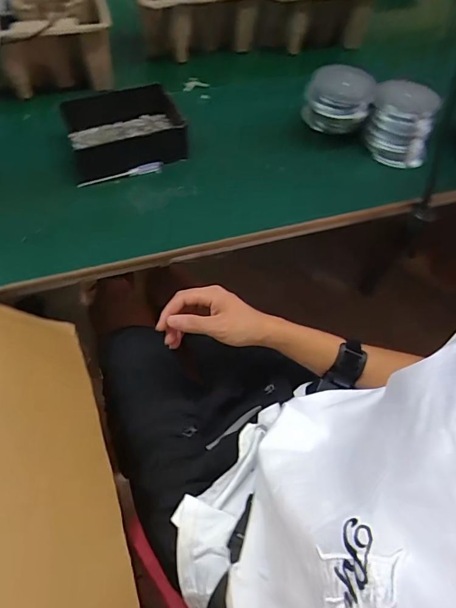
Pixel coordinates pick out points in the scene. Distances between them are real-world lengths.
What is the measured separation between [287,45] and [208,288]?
0.618 meters

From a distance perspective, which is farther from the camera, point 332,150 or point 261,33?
point 261,33

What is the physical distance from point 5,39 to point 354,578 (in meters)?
0.749

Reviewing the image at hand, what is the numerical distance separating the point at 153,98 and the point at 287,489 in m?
0.579

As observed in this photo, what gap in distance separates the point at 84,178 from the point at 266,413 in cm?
41.5

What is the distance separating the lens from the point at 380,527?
18.6cm

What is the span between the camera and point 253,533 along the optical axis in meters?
0.376

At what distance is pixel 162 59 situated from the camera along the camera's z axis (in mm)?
773

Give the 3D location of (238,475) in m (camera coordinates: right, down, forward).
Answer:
(0.011, 0.197, 0.452)

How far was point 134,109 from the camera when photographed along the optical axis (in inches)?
24.31

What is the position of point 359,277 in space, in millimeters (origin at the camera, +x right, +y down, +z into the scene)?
(268, -54, 806)

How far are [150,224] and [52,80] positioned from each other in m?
0.339

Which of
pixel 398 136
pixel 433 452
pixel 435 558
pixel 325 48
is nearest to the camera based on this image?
pixel 435 558

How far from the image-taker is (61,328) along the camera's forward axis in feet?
1.697

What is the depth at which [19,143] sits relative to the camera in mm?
601

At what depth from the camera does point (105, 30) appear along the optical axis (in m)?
0.620

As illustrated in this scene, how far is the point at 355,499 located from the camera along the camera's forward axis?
22.7cm

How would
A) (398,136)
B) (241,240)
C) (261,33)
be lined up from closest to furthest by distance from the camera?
(241,240)
(398,136)
(261,33)

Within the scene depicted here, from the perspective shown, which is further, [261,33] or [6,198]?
[261,33]

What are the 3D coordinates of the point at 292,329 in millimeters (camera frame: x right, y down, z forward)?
(82, 32, 500)

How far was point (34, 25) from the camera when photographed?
58.3cm

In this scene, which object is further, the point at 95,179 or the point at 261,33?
the point at 261,33

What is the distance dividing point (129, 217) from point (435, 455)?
495 millimetres
